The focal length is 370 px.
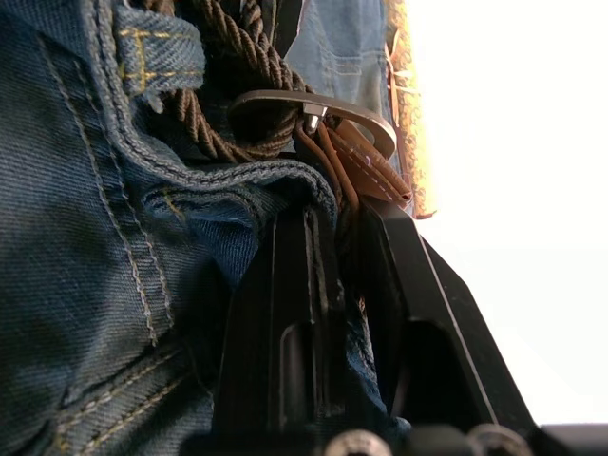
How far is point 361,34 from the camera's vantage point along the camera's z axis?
320mm

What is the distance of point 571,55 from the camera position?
508 mm

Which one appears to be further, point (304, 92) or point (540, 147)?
point (540, 147)

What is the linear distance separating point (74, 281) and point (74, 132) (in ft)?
0.098

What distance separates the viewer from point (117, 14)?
6.2cm

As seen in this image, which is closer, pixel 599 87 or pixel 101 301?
pixel 101 301

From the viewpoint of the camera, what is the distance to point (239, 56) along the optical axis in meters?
0.088

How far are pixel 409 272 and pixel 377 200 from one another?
0.026m

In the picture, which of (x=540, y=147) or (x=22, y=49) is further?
(x=540, y=147)

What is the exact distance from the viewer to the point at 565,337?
1.689 feet

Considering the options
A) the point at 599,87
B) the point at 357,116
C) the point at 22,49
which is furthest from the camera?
the point at 599,87

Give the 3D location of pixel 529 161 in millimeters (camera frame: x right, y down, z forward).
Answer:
(328, -93, 531)

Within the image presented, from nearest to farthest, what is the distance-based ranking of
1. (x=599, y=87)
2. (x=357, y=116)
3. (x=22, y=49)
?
(x=22, y=49)
(x=357, y=116)
(x=599, y=87)

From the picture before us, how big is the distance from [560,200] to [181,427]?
1.943ft

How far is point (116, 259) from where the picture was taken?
3.08 inches

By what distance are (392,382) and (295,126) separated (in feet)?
0.200

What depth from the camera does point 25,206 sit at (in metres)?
0.068

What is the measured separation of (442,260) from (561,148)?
1.876 feet

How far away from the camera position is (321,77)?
0.837 ft

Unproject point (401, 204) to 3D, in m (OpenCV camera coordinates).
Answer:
(0.026, -0.006, 0.100)

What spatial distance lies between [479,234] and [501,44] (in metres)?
0.280

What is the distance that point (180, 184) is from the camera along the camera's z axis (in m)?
0.076

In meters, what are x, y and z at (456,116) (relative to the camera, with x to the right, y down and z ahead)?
(0.235, -0.167, 0.566)
